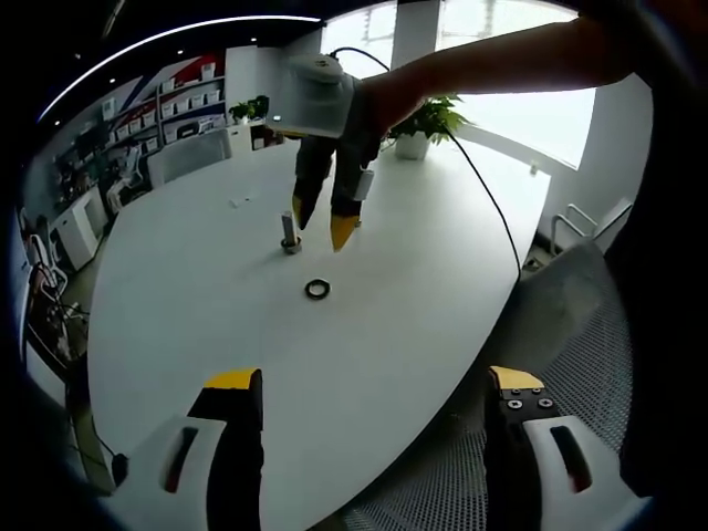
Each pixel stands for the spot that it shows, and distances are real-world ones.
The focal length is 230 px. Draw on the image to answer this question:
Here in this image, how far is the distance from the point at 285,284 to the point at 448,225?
0.345 m

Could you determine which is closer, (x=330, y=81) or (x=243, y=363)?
(x=330, y=81)

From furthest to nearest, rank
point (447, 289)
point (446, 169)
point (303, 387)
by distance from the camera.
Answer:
point (446, 169)
point (447, 289)
point (303, 387)

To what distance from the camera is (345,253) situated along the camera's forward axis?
14.63 inches

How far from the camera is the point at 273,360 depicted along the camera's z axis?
22.7 centimetres

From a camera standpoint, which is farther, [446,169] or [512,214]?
[446,169]

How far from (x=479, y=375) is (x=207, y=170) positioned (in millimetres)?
1095

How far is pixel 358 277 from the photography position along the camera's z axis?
1.096ft

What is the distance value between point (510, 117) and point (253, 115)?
316.5cm

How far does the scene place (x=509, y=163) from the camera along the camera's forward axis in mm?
1241

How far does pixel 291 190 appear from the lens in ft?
1.828

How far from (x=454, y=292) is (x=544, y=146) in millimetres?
2309

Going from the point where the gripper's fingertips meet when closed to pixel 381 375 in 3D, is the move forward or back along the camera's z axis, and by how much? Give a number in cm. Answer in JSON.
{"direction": "forward", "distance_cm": 11.0}

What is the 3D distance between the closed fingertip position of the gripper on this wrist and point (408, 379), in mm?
126

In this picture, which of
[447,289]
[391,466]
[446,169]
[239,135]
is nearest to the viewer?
[391,466]

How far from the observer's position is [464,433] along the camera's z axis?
174 millimetres

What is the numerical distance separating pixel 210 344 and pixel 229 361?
0.124 feet

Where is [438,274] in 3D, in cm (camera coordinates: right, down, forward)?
(10.9, 0.6, 34.9)

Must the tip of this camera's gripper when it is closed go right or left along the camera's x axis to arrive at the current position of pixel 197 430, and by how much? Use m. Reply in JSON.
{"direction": "left", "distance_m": 0.063}

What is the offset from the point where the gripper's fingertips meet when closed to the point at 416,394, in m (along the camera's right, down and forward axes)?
(0.046, 0.066, 0.095)

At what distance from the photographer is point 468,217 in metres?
0.509

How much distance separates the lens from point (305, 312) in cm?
28.0

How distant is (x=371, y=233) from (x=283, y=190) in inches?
11.81

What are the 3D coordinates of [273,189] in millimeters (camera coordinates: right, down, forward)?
(-249, -217, 562)

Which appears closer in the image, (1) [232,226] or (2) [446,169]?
(1) [232,226]

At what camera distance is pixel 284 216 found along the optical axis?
0.327 m

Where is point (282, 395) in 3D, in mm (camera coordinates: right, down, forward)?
(-84, 124, 199)
